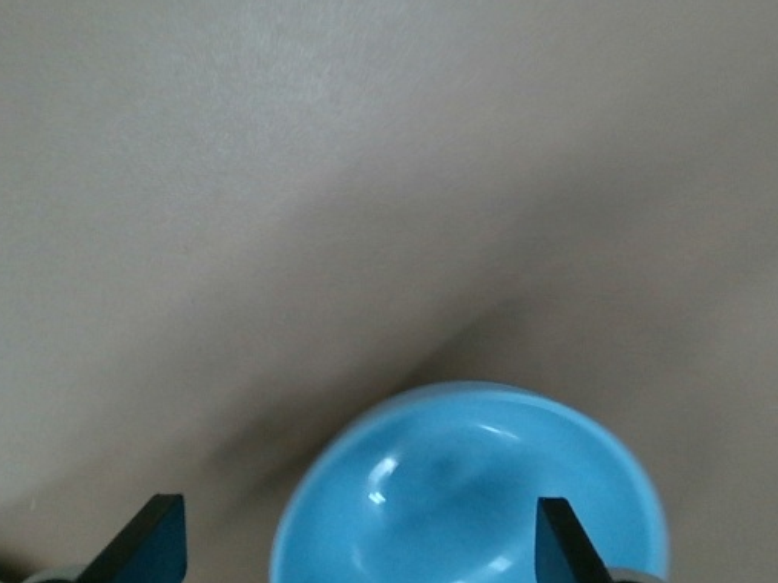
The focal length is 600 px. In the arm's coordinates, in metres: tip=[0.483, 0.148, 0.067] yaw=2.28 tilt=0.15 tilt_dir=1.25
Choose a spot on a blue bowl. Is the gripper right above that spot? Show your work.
Blue bowl: at (467, 527)
Going straight down, the gripper lands at: (360, 395)
Error right in the image ≈ 0.043 m
Error up in the image ≈ -0.056 m
Image right, in the arm's axes = (cos(yaw), sin(yaw)) = (cos(2.28), sin(2.28)) = (-0.651, 0.759)
Image up, in the arm's axes = (-sin(yaw), cos(yaw)) = (-0.759, -0.651)
Move = error right × image right + error up × image up = 0.043 × (-0.651, 0.759) + (-0.056) × (-0.759, -0.651) = (0.015, 0.069) m
Goal = tip + move = (0.483, 0.148) + (0.015, 0.069) = (0.498, 0.217) m
Length of the move = √(0.015² + 0.069²) = 0.071 m
Lined up (within 0.02 m)? 0.071 ≥ 0.02, so no
